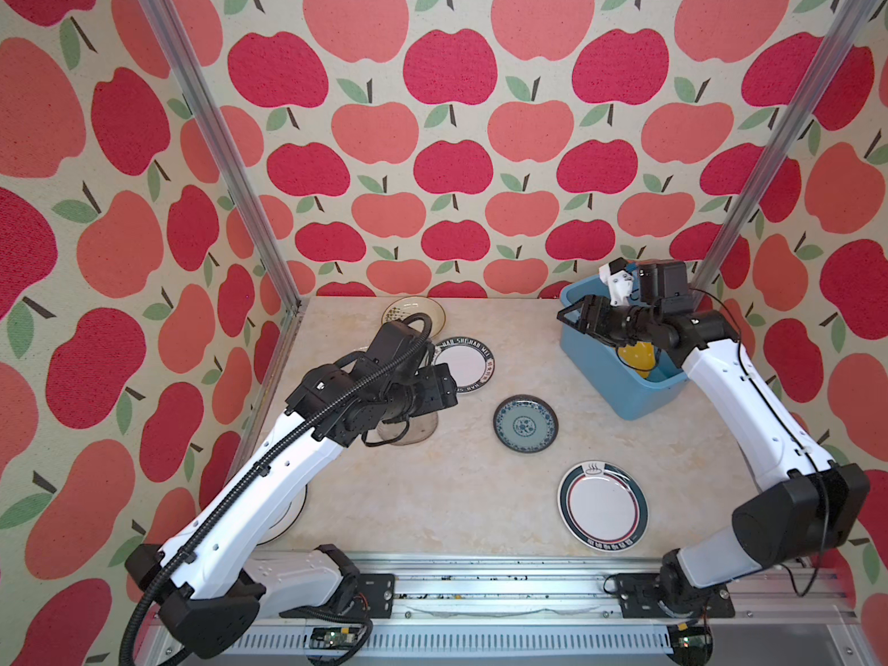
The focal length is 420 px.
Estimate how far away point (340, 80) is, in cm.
83.4
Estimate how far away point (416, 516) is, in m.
0.848
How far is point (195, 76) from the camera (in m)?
0.791
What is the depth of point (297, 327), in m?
1.195
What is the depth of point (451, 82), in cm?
84.4
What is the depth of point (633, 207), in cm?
104.7
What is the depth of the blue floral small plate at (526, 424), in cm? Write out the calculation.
Opposite edges: (493, 424), (559, 424)
Actual size ~ 15.3 cm
Size in the image = 559 - 493 = 66 px
Depth = focal length * actual size / size in the image = 420 * 15.3 / 66 = 97.4 cm
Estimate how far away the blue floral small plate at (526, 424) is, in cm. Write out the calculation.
Opposite edges: (526, 394), (526, 454)
Actual size ~ 14.6 cm
Size in the image = 454 - 394 = 60 px
Depth = focal length * actual size / size in the image = 420 * 14.6 / 60 = 102.2 cm
